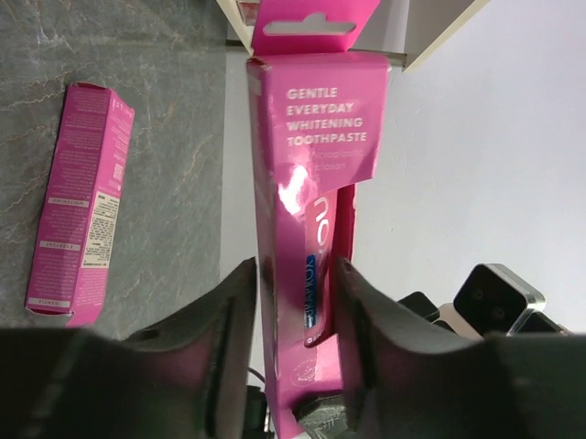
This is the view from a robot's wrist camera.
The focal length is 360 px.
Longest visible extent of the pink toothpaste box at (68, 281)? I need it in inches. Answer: Maybe 6.2 in.
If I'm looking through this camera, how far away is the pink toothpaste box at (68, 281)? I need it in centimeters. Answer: Close to 23.5 cm.
